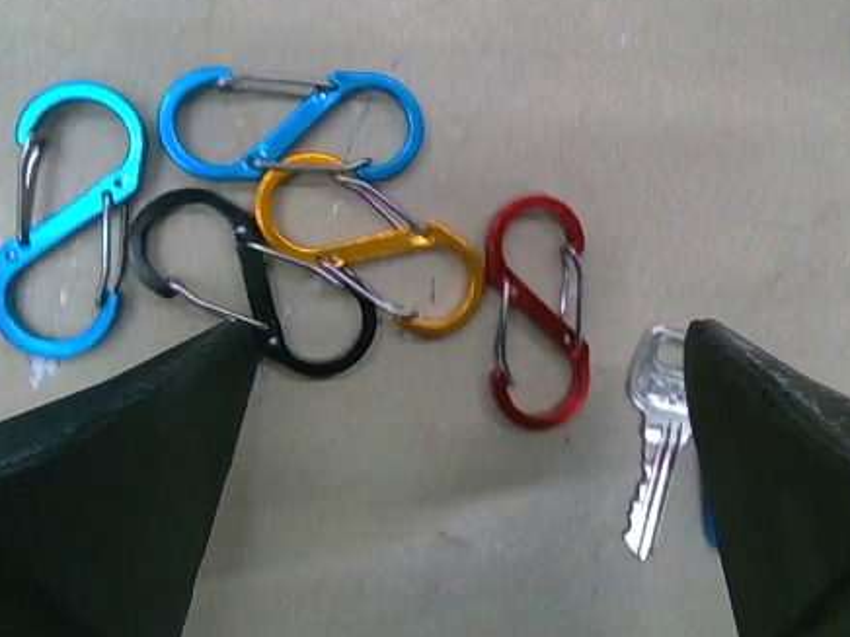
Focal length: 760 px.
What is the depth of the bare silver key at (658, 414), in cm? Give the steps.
Physical size ≈ 4.9 cm
Edges: (657, 534), (660, 326)
Size in pixels = √((660 - 657)² + (534 - 326)²) = 208 px
Depth = focal length · physical size / size in pixels = 760 · 4.9 / 208 = 17.9 cm
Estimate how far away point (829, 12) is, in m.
0.194
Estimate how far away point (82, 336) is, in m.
0.141
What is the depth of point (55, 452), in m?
0.082
